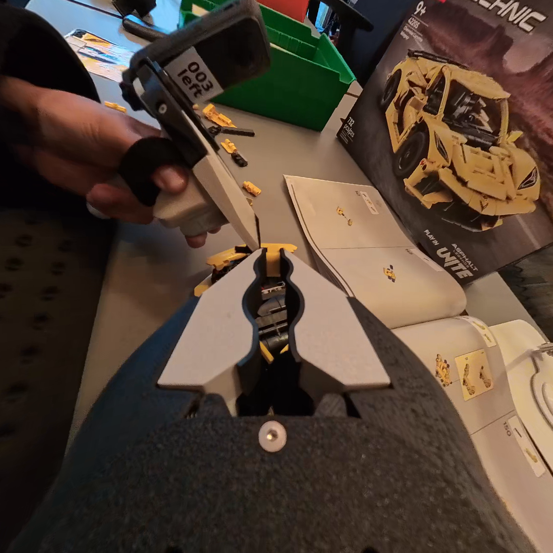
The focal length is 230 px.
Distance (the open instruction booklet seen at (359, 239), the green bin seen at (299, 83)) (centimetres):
29.5
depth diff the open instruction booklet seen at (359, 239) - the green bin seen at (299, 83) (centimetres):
-5.9
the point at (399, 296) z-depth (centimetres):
26.7
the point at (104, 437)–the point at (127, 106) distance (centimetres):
42.7
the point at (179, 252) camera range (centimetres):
24.0
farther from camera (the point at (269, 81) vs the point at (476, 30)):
point at (269, 81)
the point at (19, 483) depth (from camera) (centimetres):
12.1
